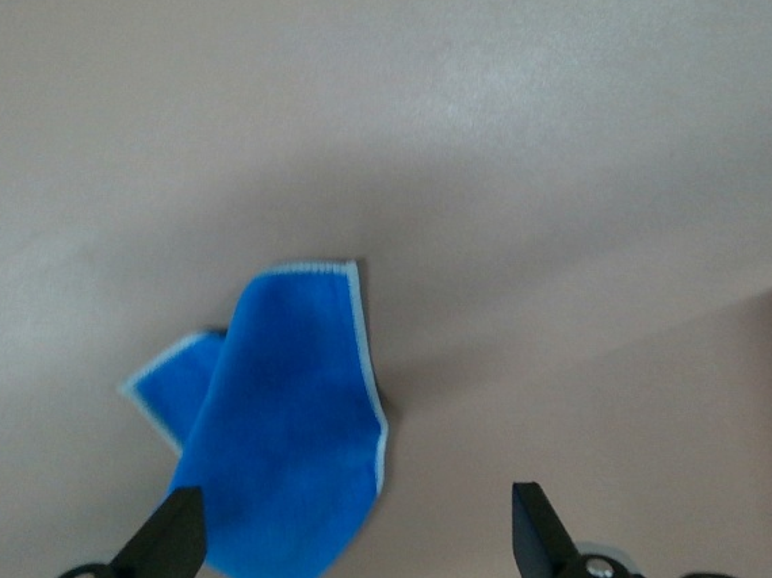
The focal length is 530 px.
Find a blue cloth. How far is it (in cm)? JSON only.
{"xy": [270, 408], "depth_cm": 29.9}
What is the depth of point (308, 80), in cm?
26.9
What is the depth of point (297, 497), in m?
0.308
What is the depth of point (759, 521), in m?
0.330
